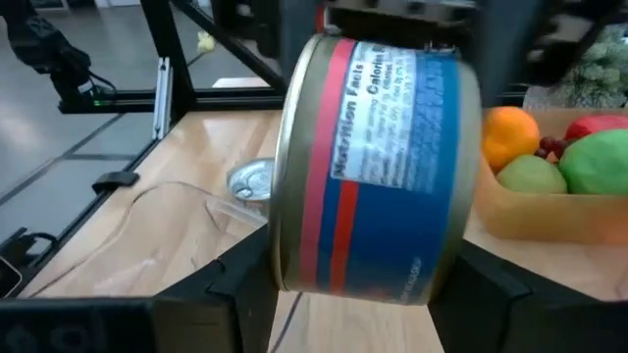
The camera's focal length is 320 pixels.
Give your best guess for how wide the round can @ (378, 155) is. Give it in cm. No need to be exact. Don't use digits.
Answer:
Four centimetres.
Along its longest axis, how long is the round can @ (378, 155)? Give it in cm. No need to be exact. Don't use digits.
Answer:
Seven centimetres.
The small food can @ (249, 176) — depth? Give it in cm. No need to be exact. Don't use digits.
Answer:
Thirty-eight centimetres.
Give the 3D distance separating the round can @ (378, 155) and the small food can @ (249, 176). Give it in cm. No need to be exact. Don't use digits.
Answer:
Thirty-three centimetres.
